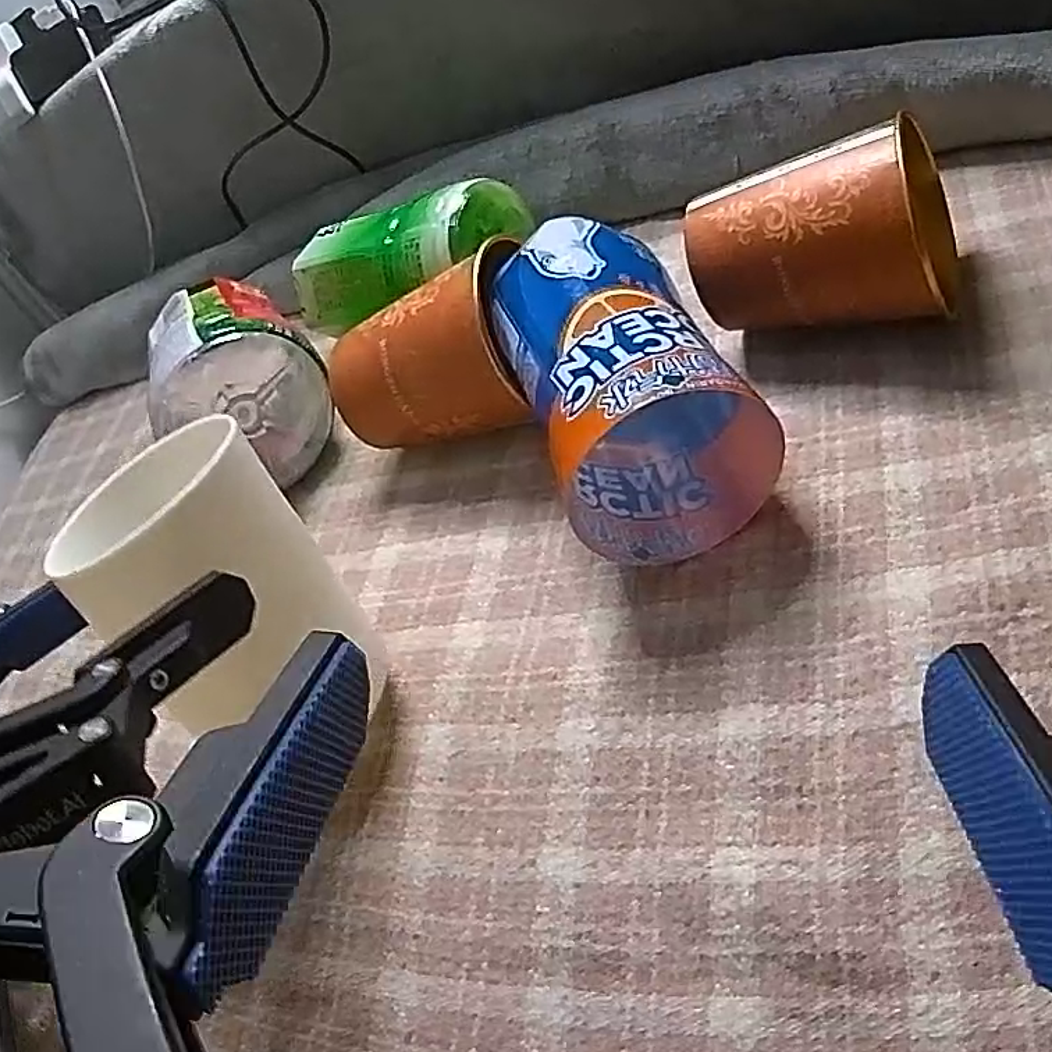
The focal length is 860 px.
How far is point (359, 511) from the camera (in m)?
0.342
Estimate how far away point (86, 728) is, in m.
0.140
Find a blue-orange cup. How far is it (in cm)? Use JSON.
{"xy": [668, 452], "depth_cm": 23.3}
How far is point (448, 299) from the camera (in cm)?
29.5
